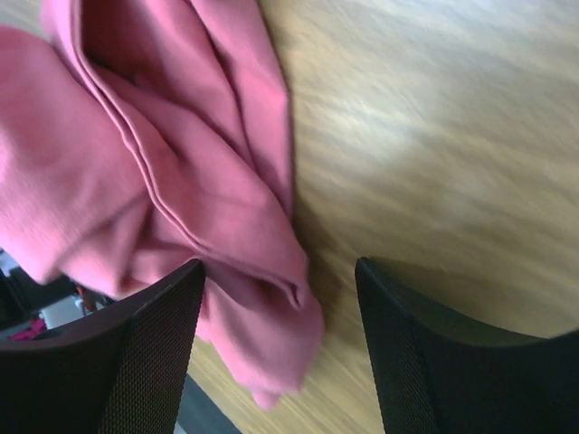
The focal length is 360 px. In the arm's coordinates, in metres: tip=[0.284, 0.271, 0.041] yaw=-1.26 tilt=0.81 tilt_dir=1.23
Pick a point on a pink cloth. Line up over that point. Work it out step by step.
Pink cloth: pixel (146, 146)
Spot straight below the gripper: (278, 265)
Error right in the picture ≈ -0.044 m
Error up in the picture ≈ 0.049 m
Picture right, in the arm's axes = (cos(yaw), sin(yaw)) = (cos(-1.26), sin(-1.26)) = (0.306, -0.952)
Picture up, in the arm's axes = (-sin(yaw), cos(yaw)) = (0.952, 0.306)
Move = error right × picture right + error up × picture up = -0.044 × (0.306, -0.952) + 0.049 × (0.952, 0.306) = (0.033, 0.057) m
New position = tip + move = (0.284, 0.271) + (0.033, 0.057) = (0.317, 0.328) m
Distance to move = √(0.033² + 0.057²) = 0.066 m
Lined up already (within 0.02 m)? 0.066 ≥ 0.02, so no
